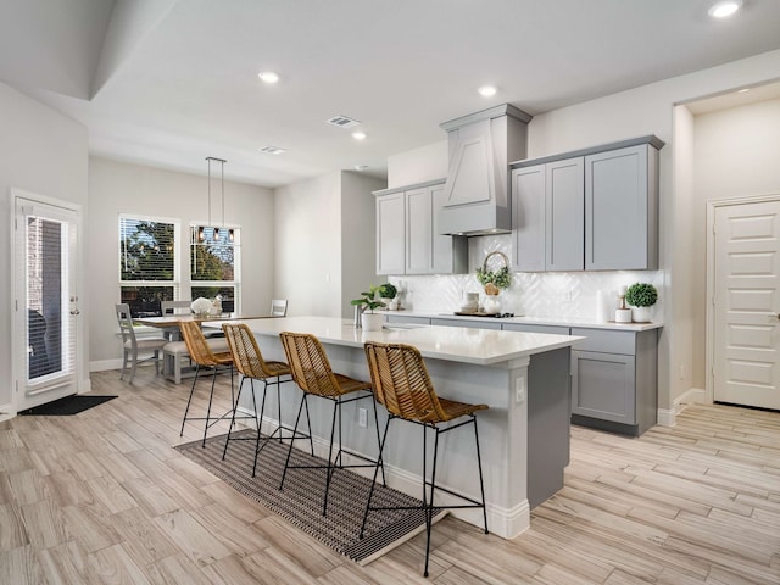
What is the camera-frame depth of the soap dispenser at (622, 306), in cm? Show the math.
Edge pixels: (623, 287), (622, 323)
Actual size across the line of sight ≈ 32.0 cm
Size in the image = sqrt((623 - 622)^2 + (323 - 287)^2) = 36 px
Focal length ≈ 480 px
Depth = focal length * actual size / size in the image = 480 * 32.0 / 36 = 426.7 cm
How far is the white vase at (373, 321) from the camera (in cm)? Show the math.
Edge pixels: (361, 321), (385, 321)
Actual size across the line of sight ≈ 16.7 cm
Size in the image = 385 - 361 = 24 px
Depth = focal length * actual size / size in the image = 480 * 16.7 / 24 = 334.0 cm
